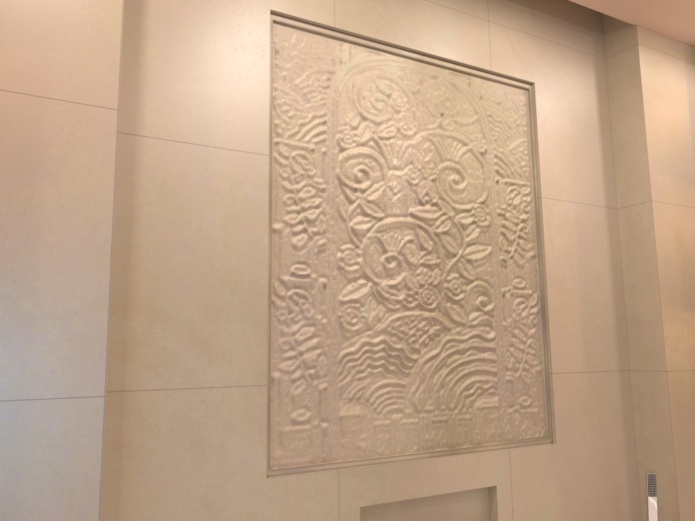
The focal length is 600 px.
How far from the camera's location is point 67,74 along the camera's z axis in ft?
4.36

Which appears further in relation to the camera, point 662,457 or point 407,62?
point 662,457

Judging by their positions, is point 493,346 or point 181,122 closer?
point 181,122

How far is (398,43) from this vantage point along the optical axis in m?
1.99

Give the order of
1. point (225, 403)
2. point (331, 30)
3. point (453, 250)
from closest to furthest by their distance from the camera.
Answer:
1. point (225, 403)
2. point (331, 30)
3. point (453, 250)

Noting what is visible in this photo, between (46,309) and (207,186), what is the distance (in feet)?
1.74

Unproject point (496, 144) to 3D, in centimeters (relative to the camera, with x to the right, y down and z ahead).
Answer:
(54, -42, 218)

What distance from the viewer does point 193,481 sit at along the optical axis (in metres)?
1.49

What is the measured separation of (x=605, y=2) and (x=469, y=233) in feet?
3.42

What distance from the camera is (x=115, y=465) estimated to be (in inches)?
55.5

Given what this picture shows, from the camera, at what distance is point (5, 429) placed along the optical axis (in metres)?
1.19

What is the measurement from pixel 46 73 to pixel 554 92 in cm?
180

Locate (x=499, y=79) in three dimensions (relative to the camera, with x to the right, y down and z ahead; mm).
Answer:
(559, -666, 2217)

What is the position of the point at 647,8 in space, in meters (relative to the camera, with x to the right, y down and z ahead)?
(1.14, -0.96, 2.28)

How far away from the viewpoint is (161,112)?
5.16ft

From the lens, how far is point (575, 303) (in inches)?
87.9

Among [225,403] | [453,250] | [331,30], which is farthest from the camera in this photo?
[453,250]

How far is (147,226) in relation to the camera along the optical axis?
59.7 inches

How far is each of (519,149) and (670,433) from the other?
117 centimetres

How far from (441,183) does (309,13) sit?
0.68m

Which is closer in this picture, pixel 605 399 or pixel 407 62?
pixel 407 62

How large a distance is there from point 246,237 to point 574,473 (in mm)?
1427

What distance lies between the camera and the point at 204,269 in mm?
1573
